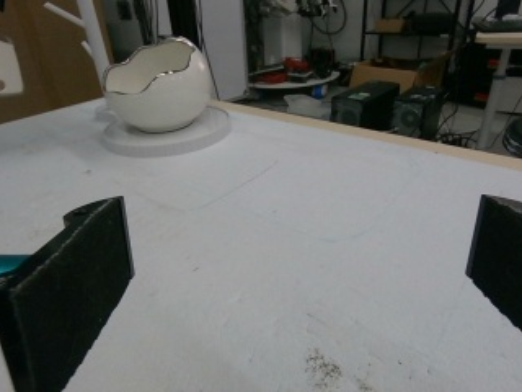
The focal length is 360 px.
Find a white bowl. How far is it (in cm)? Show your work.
Position in the image: (155, 85)
Opposite edges: (108, 103), (210, 73)
Size in the image = √((210 - 108)² + (103 - 73)²) = 106 px
Actual size ≈ 12.7 cm
Depth = focal length · actual size / size in the image = 360 · 12.7 / 106 = 43.1 cm
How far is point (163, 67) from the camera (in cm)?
48.6
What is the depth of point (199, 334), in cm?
19.6
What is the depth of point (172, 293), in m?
0.225
